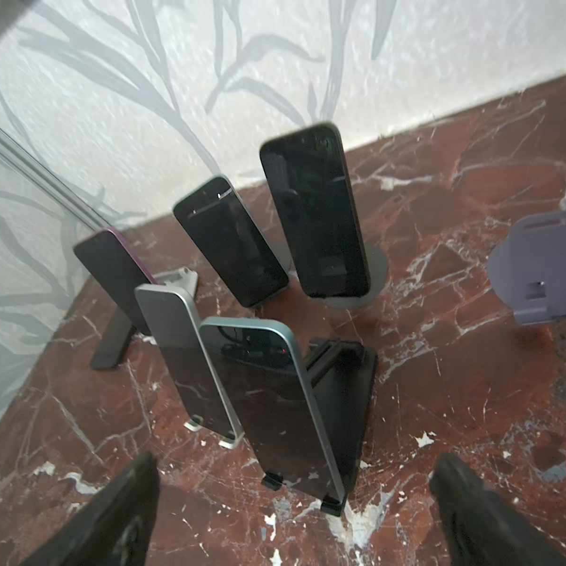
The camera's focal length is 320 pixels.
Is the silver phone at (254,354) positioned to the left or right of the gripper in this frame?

left

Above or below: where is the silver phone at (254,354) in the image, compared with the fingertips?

above

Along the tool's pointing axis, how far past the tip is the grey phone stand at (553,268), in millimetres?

approx. 136 mm

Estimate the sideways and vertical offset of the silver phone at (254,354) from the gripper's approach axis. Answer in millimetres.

left: 20 mm and down: 30 mm

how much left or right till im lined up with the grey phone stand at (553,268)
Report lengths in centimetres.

right: 18.2 cm

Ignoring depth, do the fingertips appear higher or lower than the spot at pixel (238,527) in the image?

higher

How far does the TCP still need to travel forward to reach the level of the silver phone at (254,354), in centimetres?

approx. 8.8 cm

